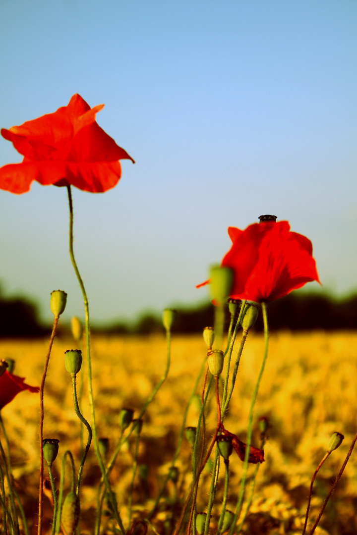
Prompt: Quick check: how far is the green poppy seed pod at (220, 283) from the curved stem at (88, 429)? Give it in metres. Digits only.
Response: 0.110

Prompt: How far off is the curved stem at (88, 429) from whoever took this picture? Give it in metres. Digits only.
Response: 0.368

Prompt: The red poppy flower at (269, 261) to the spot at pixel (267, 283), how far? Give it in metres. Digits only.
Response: 0.012

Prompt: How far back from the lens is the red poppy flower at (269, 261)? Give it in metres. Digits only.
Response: 0.368

